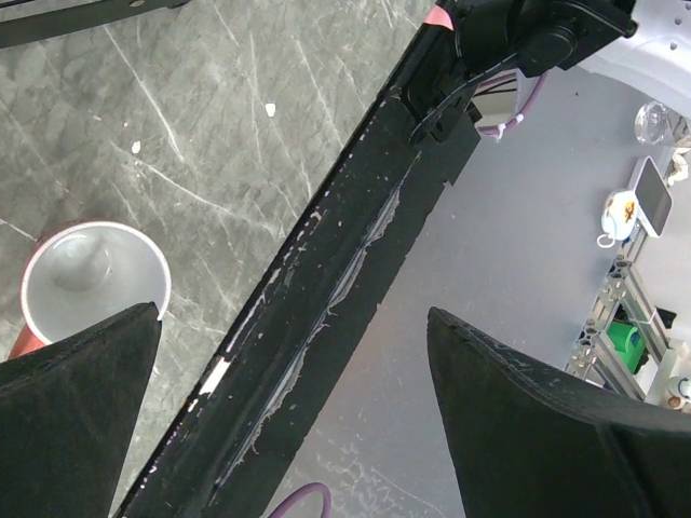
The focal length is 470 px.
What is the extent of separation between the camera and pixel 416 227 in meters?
0.466

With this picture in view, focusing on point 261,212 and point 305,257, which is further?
point 305,257

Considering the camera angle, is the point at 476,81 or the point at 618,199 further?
the point at 618,199

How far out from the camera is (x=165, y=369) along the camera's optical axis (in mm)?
333

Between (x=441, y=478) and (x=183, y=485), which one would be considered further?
(x=441, y=478)

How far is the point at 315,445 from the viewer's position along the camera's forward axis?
1.403 ft

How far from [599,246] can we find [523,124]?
269 millimetres

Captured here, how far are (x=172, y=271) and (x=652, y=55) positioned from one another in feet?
1.275

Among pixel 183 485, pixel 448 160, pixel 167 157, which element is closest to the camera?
pixel 167 157

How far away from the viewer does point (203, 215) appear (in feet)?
1.097

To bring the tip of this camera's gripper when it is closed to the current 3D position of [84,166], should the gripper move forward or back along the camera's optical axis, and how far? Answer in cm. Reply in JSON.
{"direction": "forward", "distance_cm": 13.3}

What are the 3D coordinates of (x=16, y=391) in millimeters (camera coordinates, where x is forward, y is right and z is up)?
(75, -56, -23)

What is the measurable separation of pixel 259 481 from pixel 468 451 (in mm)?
334

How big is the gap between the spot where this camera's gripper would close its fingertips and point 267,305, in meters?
0.236

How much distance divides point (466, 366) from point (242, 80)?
0.294 meters

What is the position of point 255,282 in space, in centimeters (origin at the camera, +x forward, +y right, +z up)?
(36.9, -7.3, -1.9)

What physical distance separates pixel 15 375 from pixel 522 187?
565mm

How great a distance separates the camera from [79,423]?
9.4 centimetres

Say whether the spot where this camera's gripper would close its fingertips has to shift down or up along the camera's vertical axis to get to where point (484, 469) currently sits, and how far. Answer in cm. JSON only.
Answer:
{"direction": "down", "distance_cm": 2.7}

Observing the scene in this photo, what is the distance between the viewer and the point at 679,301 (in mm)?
1782

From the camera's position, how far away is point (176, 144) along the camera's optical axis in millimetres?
315

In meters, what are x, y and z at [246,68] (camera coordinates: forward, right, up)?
(0.339, -0.073, 0.141)

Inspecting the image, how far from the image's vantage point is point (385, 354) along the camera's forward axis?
1.535 feet

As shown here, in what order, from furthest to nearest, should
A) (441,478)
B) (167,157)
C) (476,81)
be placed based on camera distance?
(441,478) → (476,81) → (167,157)

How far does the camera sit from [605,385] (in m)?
0.778

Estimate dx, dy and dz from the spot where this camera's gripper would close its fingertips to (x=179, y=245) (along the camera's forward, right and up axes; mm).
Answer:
(179, -102, 28)

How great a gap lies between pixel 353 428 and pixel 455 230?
0.229 metres
